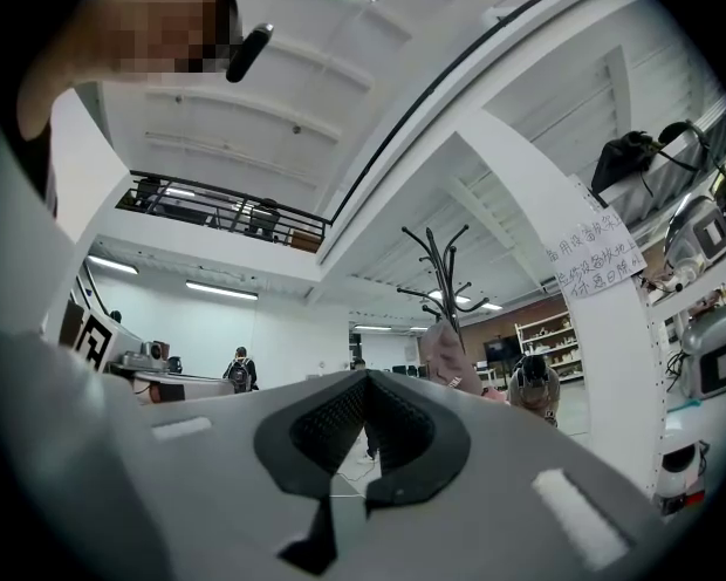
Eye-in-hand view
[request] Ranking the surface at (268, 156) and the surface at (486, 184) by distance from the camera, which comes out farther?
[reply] The surface at (268, 156).
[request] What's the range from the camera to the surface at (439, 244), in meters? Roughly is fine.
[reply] 2.1 metres.
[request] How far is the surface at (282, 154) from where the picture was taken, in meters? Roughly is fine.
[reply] 3.4 metres.
